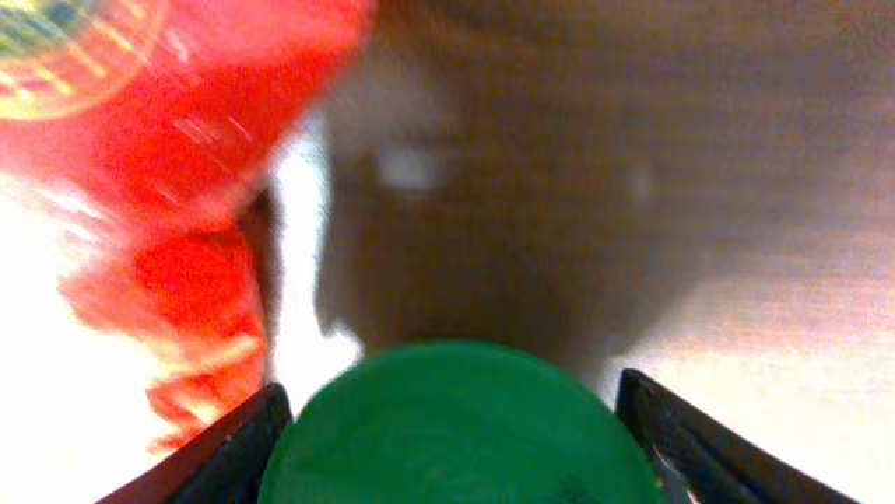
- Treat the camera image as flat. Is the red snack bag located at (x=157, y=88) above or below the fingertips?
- above
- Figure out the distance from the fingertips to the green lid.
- approx. 2.3 centimetres
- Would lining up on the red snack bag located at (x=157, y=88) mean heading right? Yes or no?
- no
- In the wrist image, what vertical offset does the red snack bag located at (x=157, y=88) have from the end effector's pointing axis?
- up: 6.7 centimetres
